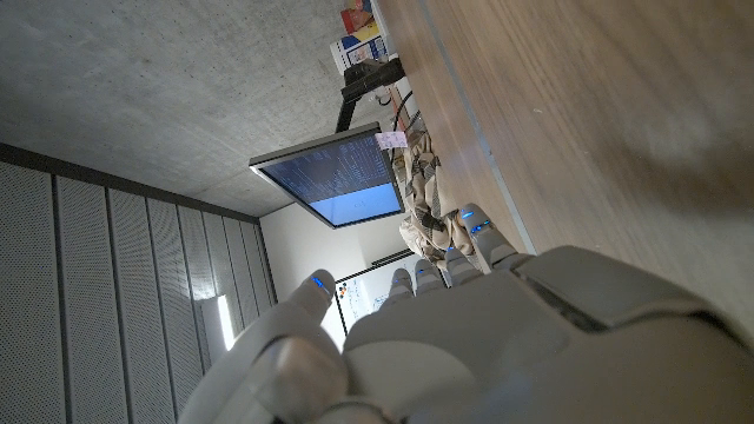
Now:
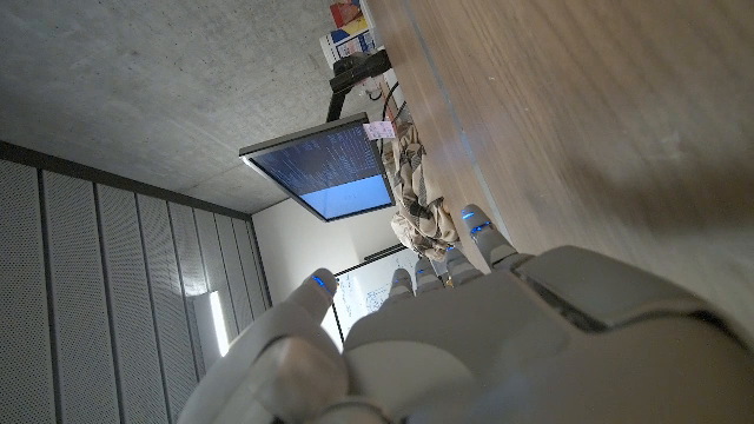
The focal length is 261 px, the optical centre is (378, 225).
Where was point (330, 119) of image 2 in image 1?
[341, 127]
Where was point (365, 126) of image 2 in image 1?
[377, 136]
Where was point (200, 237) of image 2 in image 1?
[209, 240]
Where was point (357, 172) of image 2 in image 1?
[367, 181]
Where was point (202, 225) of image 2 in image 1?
[210, 228]
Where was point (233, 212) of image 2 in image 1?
[242, 216]
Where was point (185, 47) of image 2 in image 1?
[196, 54]
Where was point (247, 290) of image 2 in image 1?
[255, 293]
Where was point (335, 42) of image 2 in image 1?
[345, 49]
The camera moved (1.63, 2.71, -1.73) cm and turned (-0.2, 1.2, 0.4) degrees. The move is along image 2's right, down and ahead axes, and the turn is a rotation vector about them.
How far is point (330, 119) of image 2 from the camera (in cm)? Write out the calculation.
In image 1: (341, 127)
Lens distortion: small, but non-square pixels can throw off triangulation
Depth ≈ 94.4 cm
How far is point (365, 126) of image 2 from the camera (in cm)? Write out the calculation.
In image 1: (377, 136)
Lens distortion: small, but non-square pixels can throw off triangulation
Depth ≈ 70.0 cm
